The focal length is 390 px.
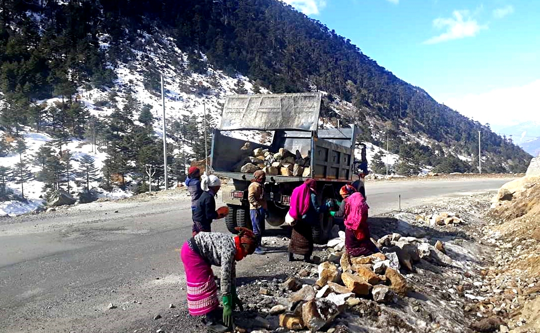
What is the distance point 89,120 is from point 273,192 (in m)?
35.6

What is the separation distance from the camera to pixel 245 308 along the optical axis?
4.28 m

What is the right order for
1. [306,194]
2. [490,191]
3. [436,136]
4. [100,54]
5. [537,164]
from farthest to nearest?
[436,136]
[100,54]
[490,191]
[537,164]
[306,194]

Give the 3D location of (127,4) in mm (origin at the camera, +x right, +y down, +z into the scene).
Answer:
(-26133, -29617, 70562)

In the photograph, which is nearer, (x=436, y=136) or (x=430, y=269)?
(x=430, y=269)

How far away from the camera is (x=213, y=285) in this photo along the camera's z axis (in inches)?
148

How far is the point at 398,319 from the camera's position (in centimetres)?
443

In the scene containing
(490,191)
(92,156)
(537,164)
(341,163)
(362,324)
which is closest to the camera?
(362,324)

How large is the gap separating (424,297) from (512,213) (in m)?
8.17

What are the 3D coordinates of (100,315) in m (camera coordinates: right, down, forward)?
(-1.84, 1.61, 4.19)

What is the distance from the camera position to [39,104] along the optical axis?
3934 centimetres

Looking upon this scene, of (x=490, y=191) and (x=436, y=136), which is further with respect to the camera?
(x=436, y=136)

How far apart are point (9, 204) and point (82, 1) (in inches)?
2163

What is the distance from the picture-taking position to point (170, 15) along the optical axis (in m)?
75.6

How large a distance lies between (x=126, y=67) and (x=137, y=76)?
3.03 metres

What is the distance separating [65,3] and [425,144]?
65.8 metres

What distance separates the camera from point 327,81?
79.6 meters

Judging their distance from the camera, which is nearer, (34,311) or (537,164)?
(34,311)

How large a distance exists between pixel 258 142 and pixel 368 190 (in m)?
11.5

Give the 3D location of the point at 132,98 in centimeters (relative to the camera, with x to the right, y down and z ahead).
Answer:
(-1631, -810, 4581)

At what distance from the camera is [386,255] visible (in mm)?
5816

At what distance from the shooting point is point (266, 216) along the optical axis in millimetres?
7457

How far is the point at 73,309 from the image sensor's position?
14.3 feet
